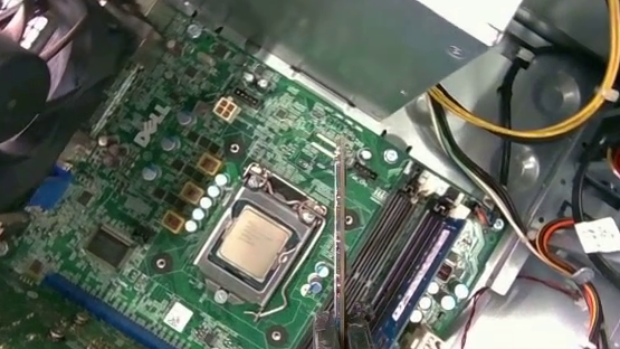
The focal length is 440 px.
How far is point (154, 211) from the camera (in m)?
0.25
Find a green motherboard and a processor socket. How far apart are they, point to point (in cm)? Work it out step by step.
Green motherboard: at (201, 162), depth ~ 24.1 cm
Processor socket: at (266, 230), depth ~ 24.1 cm
Gap in the image plane ~ 5.1 cm
Depth gap = 24.1 - 24.1 = 0.0 cm
Total distance = sqrt(gap in the image plane**2 + depth gap**2) = sqrt(5.1**2 + 0.0**2) = 5.1 cm
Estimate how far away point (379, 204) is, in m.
0.25
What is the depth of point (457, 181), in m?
0.26
